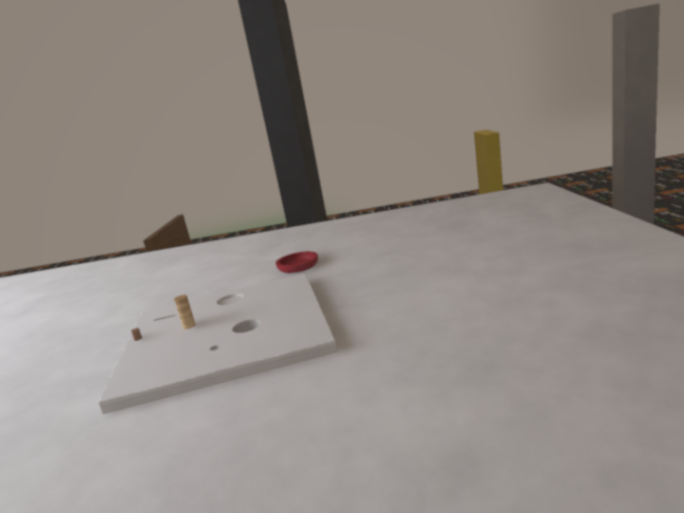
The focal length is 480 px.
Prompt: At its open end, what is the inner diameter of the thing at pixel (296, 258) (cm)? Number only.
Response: 4.3

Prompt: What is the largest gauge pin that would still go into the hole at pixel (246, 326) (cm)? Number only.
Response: 2.5

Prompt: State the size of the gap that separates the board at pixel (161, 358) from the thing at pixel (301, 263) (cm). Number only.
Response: 3.3

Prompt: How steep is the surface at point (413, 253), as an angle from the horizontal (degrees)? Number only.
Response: 0

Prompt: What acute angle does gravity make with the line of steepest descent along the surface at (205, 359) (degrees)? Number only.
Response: 90

